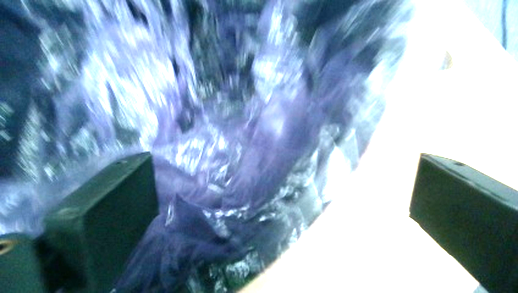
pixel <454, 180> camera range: 7.3 centimeters
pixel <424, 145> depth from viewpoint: 35.6 centimeters
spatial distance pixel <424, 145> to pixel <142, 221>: 37.9 centimeters
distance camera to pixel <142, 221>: 8.1 centimeters
